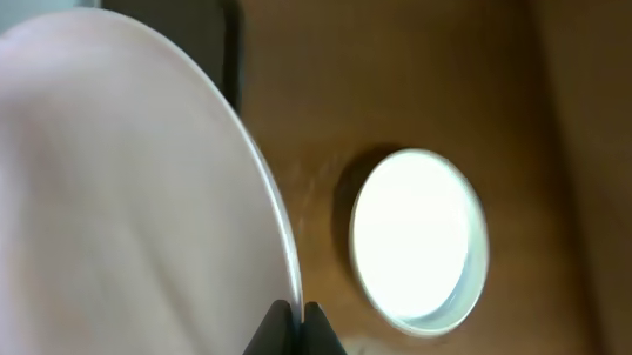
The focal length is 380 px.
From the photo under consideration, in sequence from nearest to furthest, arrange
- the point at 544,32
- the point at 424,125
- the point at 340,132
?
the point at 340,132 < the point at 424,125 < the point at 544,32

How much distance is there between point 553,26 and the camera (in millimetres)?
601

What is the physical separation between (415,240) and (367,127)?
0.13 m

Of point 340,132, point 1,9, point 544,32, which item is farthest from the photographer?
point 544,32

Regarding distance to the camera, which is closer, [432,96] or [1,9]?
[1,9]

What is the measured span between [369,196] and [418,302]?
117 millimetres

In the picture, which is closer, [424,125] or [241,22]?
[241,22]

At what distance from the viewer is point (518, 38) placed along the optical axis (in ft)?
1.86

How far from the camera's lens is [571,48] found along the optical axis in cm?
58.7

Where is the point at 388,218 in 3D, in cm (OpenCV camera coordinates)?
(7.1, 4.0, 38.3)

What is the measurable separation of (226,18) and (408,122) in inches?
8.63

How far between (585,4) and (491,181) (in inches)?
12.90

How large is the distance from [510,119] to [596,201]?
7.06 inches

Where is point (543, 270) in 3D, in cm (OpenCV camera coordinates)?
(28.5, 11.8, 49.2)

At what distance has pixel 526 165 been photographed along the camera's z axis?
518 millimetres

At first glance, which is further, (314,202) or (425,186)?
(425,186)

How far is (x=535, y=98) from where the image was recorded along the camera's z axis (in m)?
0.56

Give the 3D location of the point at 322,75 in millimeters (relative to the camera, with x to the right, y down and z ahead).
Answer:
(6, -102, 385)

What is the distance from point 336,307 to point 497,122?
0.33 meters

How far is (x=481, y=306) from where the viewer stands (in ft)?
1.40

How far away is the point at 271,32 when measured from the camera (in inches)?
14.41

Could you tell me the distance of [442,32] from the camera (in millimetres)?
488

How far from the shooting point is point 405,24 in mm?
459
